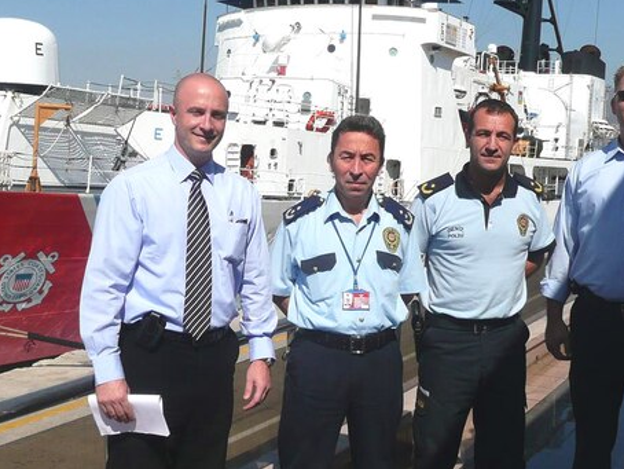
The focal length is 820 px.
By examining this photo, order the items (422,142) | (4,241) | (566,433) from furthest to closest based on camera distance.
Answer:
(422,142) > (4,241) > (566,433)

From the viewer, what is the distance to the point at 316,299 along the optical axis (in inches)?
110

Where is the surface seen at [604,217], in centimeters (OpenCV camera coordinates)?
(104, -6, 294)

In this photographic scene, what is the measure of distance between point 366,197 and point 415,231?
0.30m

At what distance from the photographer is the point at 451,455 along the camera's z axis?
3045 millimetres

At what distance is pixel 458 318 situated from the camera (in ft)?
10.0

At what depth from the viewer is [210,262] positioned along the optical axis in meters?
2.46

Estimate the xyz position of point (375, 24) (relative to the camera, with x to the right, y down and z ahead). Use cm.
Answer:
(133, -436, 1691)

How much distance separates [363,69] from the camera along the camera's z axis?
55.5 ft

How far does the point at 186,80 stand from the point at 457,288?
50.2 inches

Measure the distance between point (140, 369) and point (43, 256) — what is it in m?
7.92

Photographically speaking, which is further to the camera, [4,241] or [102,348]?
[4,241]

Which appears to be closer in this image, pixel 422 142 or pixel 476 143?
pixel 476 143

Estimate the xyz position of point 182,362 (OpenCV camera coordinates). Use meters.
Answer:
(-0.37, 0.37, 2.40)

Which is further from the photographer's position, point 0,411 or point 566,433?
point 566,433

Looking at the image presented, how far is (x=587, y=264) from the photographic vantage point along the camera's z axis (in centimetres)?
297

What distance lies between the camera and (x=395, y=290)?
2838 millimetres

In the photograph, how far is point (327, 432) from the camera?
9.14 ft

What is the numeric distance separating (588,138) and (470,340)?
2428cm

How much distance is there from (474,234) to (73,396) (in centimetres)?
151

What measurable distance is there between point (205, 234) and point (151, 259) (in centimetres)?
18

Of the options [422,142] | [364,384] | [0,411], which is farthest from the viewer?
[422,142]

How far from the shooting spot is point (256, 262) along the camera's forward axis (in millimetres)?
2652
